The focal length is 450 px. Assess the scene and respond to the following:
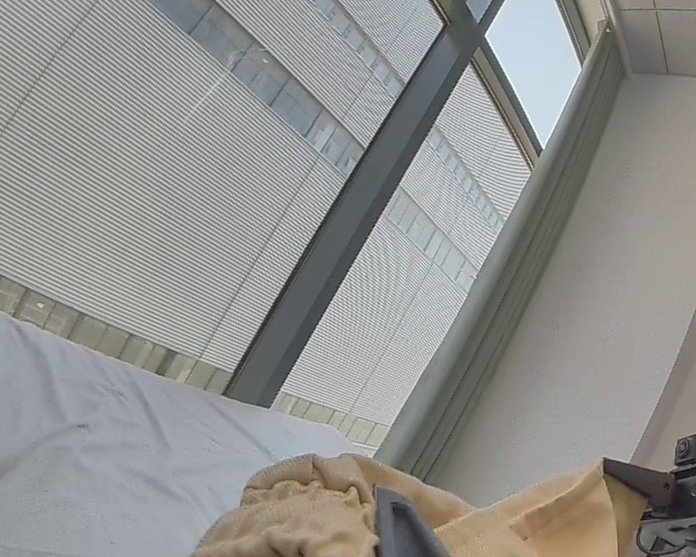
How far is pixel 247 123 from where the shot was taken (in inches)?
50.59

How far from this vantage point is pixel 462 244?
1979 mm

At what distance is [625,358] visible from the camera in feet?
5.94

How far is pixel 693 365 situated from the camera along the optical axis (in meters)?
2.16

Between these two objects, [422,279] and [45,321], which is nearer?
[45,321]

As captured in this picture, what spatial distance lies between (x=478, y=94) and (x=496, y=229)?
25.70 inches

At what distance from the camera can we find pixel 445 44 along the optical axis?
1.62 meters

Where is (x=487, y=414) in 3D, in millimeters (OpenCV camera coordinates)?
(669, 657, 2063)

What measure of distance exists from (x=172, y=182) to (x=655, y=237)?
7.007ft

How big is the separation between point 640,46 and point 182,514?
3.00m

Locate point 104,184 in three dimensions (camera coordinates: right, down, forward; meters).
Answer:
(-0.635, -0.243, 1.069)

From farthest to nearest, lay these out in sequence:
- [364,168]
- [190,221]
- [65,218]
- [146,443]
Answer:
[364,168] > [190,221] > [65,218] > [146,443]

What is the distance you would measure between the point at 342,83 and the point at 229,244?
0.67 m

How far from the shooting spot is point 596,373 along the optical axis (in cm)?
186.0

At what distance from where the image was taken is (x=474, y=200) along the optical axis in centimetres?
195.6

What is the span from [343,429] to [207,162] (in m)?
1.17

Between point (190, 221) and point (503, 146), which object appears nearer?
point (190, 221)

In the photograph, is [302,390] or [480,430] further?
[480,430]

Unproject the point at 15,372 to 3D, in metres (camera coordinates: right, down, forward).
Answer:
(-0.565, 0.163, 0.650)

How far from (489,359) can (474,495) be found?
631 mm

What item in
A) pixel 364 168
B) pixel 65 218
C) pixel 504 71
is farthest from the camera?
pixel 504 71

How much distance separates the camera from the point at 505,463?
190.9 cm

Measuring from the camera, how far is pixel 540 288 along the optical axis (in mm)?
2186
